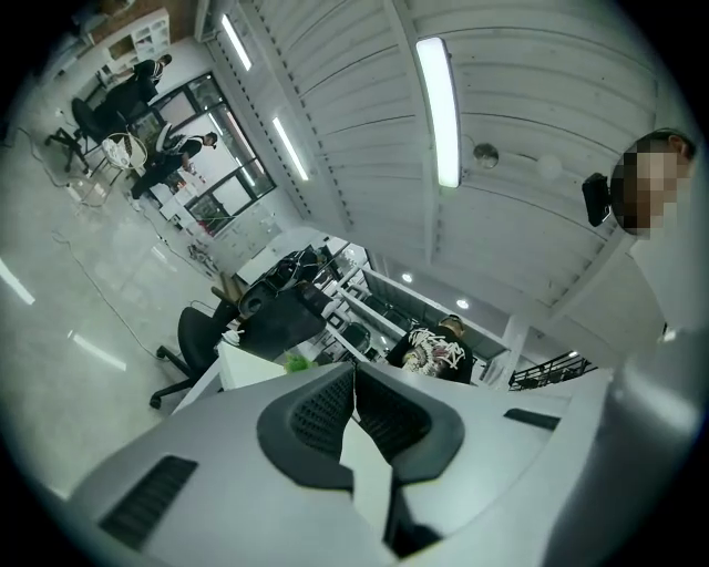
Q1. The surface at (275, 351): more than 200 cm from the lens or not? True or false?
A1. false

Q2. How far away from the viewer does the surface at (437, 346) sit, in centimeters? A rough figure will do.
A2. 90 cm

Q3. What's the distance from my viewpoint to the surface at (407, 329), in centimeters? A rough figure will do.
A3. 175 cm

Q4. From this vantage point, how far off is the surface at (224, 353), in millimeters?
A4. 402 mm

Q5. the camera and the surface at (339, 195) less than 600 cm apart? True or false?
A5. true

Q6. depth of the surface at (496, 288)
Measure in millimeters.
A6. 2079 mm

